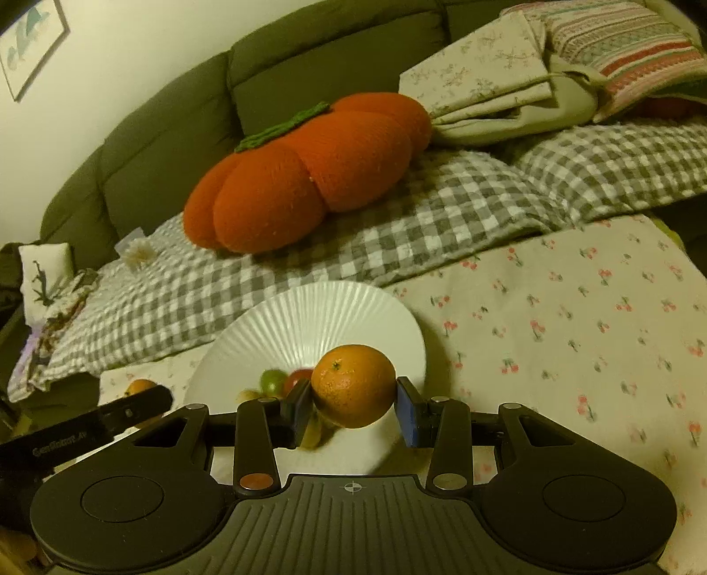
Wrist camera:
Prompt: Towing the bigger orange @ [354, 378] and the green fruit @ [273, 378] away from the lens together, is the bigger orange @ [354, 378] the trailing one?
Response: yes

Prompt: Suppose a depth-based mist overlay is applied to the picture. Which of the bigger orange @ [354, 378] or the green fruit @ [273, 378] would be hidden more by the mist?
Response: the green fruit

